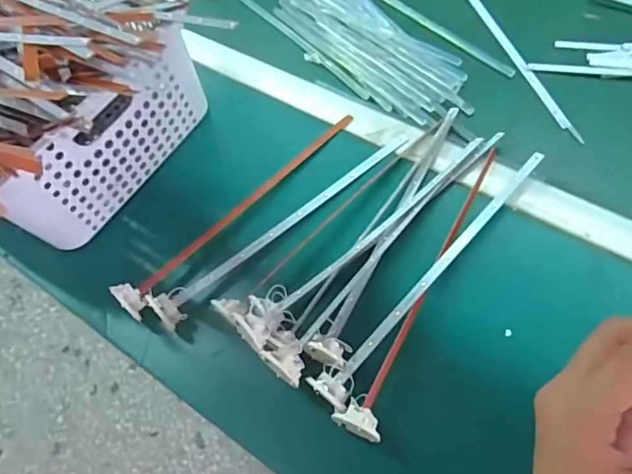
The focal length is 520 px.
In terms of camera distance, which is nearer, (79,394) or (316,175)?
(316,175)

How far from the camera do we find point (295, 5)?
650mm

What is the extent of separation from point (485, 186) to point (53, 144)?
0.38 meters

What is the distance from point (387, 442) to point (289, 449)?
2.99 inches

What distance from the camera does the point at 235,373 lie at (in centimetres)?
44.0

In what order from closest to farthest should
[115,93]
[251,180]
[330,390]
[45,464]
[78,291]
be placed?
[330,390] < [115,93] < [78,291] < [251,180] < [45,464]

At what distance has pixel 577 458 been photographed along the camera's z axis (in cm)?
20.3

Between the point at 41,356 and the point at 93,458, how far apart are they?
30.3 cm

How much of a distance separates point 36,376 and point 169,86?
1048 mm

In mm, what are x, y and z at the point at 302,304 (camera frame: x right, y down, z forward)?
(-11, 57, 437)

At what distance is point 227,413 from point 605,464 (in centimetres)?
29.8

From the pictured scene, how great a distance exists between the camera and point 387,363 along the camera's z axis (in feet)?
1.34

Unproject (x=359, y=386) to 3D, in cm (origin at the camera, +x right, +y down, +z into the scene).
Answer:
(3.4, 11.6, 39.7)

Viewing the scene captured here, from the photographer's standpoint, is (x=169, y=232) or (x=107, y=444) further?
(x=107, y=444)

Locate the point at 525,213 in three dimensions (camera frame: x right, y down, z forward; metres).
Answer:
(0.191, -0.021, 0.460)

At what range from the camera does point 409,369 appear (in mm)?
408

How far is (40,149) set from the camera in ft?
1.43

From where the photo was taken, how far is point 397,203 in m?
0.48

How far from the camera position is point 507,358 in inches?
16.00

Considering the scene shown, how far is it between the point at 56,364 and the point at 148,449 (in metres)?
0.33

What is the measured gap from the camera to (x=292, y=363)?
385mm

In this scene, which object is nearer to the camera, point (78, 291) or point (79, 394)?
point (78, 291)

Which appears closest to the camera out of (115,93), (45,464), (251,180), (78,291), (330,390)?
(330,390)
